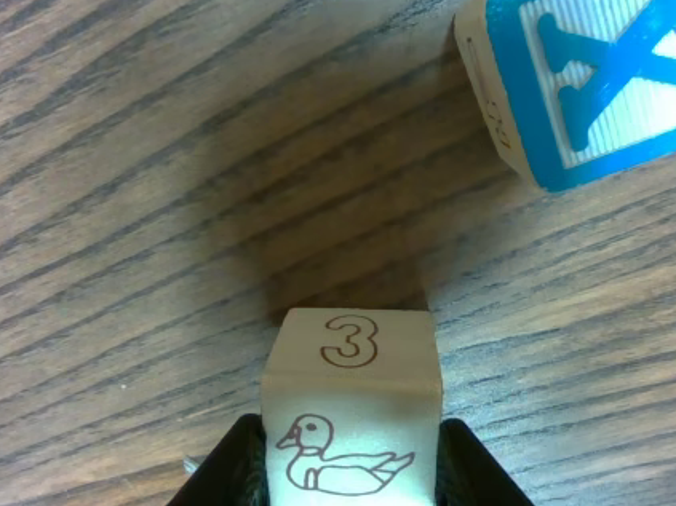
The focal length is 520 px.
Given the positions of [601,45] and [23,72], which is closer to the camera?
[601,45]

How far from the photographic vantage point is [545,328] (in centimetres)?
11.0

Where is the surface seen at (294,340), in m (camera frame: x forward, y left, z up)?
(0.098, 0.008, -0.016)

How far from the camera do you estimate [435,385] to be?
0.277ft

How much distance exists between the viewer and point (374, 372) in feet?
0.287

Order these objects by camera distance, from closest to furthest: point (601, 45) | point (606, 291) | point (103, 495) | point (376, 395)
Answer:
point (601, 45), point (376, 395), point (606, 291), point (103, 495)

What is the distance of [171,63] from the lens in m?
0.099

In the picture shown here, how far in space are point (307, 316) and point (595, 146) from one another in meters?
0.063

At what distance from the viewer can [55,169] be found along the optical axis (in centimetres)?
10.8

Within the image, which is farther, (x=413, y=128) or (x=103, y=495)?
(x=103, y=495)

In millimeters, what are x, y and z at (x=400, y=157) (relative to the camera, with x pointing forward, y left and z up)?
(101, -12, 19)

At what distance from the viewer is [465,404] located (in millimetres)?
118

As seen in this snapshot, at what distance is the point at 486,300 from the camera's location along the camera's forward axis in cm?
10.9

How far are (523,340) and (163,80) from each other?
9.1 centimetres

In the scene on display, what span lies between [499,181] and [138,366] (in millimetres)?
90

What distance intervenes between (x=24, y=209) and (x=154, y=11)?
0.163 ft

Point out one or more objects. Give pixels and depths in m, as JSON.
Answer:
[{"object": "pale cube", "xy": [349, 401], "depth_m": 0.085}]

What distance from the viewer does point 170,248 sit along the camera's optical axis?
112 millimetres
